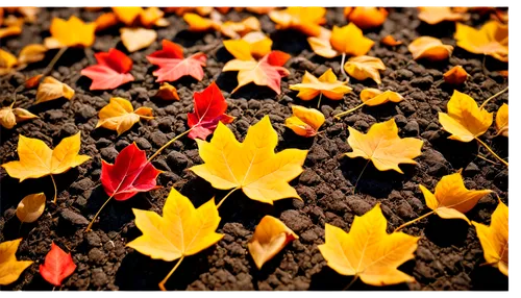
Measured across, the maple leaf @ column 250, row 163 comes to nine centimetres.
The span of the small yellow leaf fragment @ column 269, row 240 from edge to edge is three centimetres.
The maple leaf @ column 250, row 163 appears at a camera distance of fifty-six centimetres.
The depth of the red maple leaf @ column 176, row 63 is seventy centimetres.
